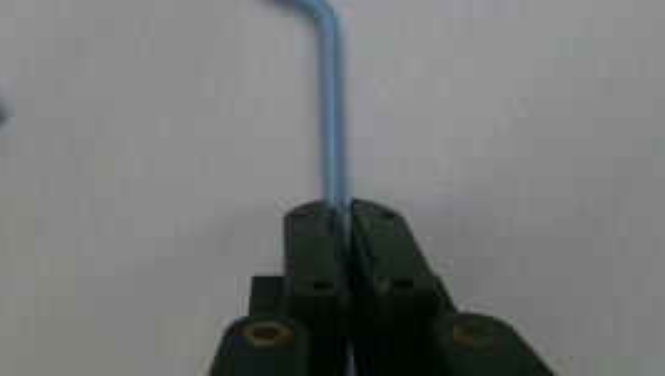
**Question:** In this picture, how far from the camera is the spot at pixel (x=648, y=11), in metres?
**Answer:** Approx. 0.124 metres.

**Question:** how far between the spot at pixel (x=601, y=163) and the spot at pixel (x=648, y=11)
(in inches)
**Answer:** Approx. 1.4 inches.

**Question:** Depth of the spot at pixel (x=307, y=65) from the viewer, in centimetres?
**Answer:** Approx. 11.9 centimetres.

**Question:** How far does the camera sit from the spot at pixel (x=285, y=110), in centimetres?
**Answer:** Approx. 11.7 centimetres.

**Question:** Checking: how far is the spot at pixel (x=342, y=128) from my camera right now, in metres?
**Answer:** Approx. 0.116 metres.

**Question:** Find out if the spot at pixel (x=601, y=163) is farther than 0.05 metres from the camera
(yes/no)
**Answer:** Yes.

